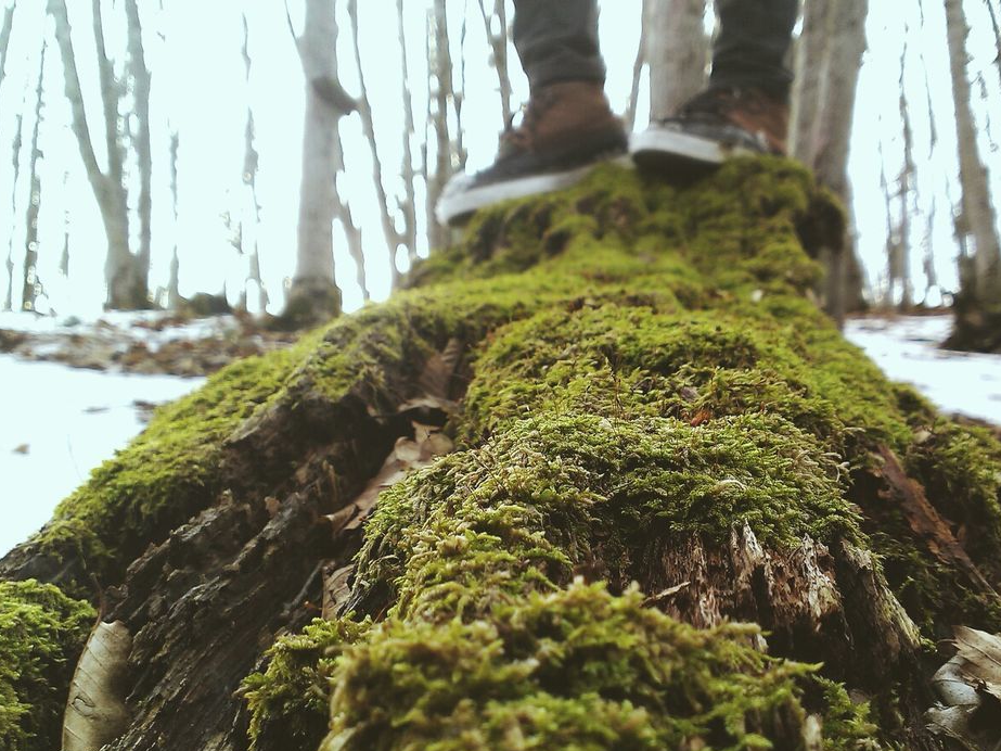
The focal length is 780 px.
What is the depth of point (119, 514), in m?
0.439
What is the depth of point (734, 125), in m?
0.808
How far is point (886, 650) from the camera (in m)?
0.321
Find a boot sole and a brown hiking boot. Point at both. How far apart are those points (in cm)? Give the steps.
Boot sole: at (512, 188), depth ≈ 83.5 cm
Brown hiking boot: at (541, 150), depth ≈ 83.3 cm
Difference across the image ≈ 5.1 cm
Depth difference = 83.5 − 83.3 = 0.2 cm
Distance = √(difference across the image² + depth difference²) = √(5.1² + 0.2²) = 5.1 cm
